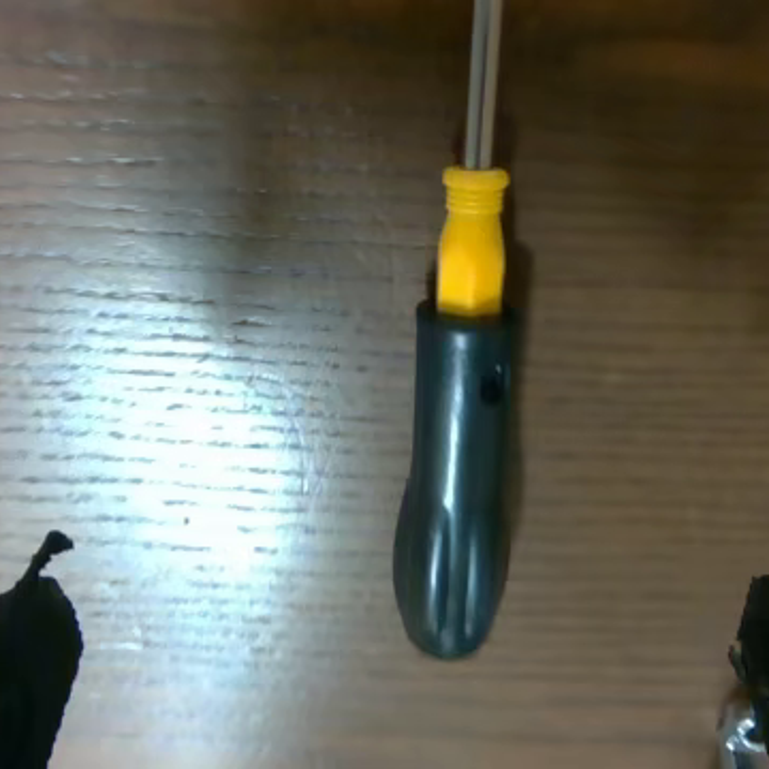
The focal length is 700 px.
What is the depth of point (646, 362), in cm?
13.7
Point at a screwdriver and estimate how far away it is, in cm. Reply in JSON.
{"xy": [453, 532], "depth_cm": 12.9}
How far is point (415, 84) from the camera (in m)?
0.113
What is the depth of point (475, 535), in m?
0.129
